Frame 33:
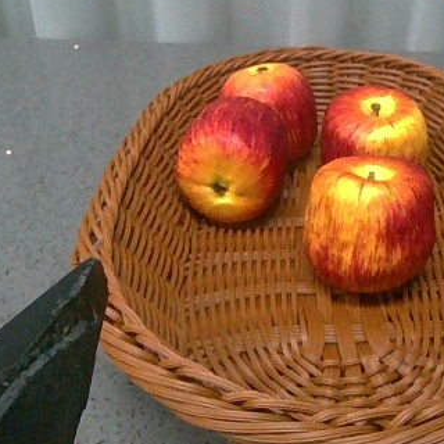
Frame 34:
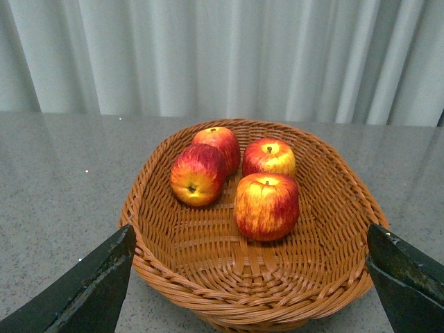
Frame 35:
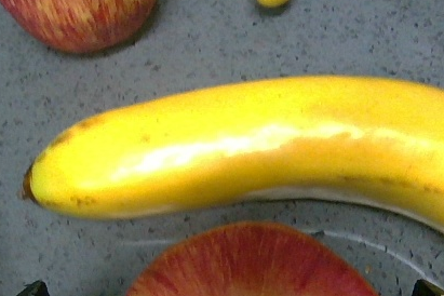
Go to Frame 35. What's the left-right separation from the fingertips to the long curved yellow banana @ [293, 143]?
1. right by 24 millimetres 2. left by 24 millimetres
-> 1.
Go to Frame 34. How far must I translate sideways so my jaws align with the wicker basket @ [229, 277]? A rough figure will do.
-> Left by 2 millimetres.
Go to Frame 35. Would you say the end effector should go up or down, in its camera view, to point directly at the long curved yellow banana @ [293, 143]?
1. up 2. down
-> 1.
